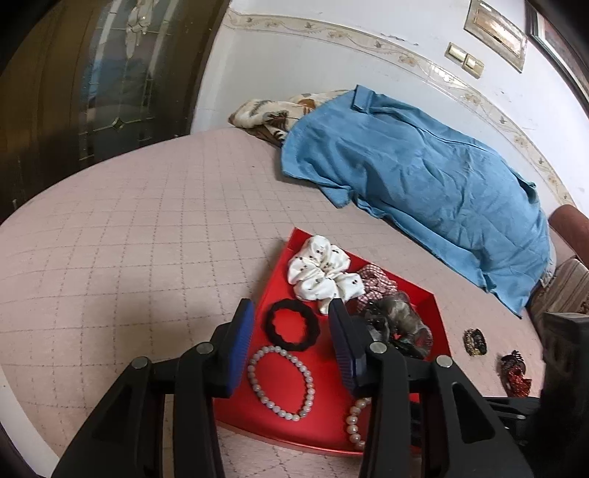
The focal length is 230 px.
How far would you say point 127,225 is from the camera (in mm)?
229

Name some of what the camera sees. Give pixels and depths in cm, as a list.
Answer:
- bedspread (147, 239): 22.5 cm

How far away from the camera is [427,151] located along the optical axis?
541mm

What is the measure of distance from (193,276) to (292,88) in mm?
882

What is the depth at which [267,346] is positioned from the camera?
0.579 feet

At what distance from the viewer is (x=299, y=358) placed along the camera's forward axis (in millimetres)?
179

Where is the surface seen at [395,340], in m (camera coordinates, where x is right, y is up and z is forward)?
(0.098, -0.089, 0.185)

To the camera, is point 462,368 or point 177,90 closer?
point 462,368

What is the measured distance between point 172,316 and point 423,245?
0.545 m

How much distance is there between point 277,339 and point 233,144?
0.538 metres

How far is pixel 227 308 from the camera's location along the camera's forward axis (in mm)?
200

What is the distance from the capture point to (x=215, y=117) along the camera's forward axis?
0.939 meters

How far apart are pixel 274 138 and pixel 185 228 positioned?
1.473ft

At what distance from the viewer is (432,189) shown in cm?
47.9

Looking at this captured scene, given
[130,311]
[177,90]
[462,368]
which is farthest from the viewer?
[177,90]

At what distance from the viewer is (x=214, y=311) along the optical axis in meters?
0.191

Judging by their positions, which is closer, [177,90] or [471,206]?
[471,206]

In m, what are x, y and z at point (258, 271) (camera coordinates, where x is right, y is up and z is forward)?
(-0.038, -0.028, 0.254)
